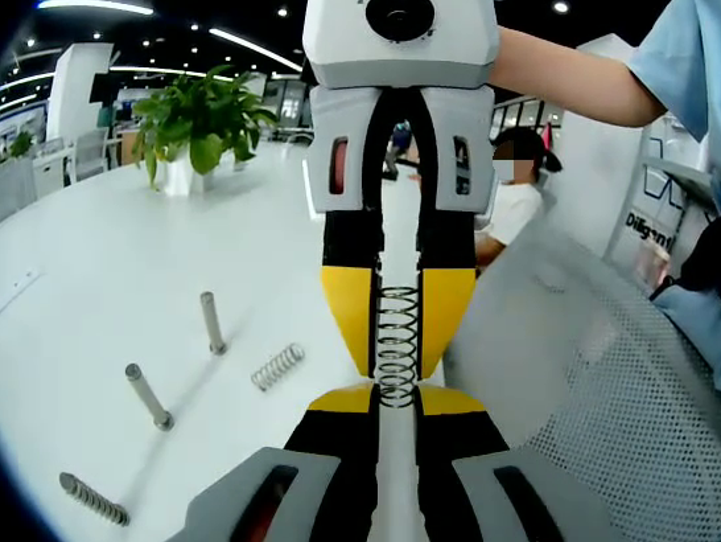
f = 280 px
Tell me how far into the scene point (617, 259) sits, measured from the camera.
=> 113.3 cm
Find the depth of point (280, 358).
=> 22.2 cm
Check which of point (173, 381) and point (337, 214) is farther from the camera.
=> Point (173, 381)
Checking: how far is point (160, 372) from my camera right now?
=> 17.8 cm
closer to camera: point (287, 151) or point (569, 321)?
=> Point (569, 321)
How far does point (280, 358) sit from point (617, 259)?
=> 182.5 cm
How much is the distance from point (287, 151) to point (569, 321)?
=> 139.2 cm
